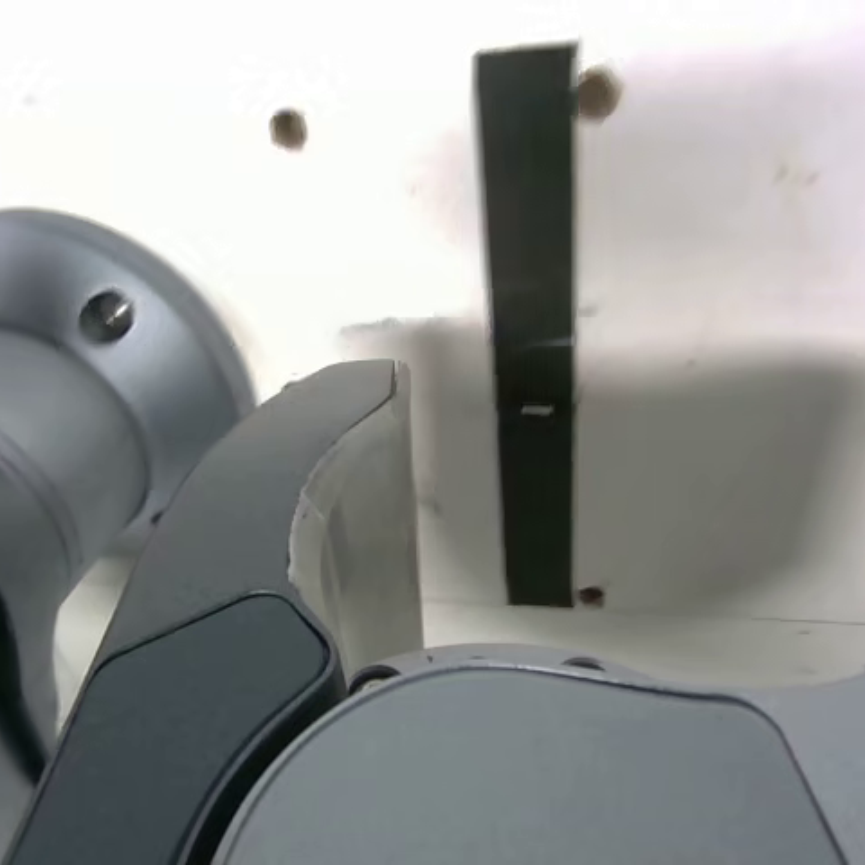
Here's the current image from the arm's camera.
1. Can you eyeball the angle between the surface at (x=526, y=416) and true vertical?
90 degrees.
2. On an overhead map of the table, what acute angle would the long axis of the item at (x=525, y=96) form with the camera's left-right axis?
84 degrees.
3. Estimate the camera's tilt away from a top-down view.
33 degrees.
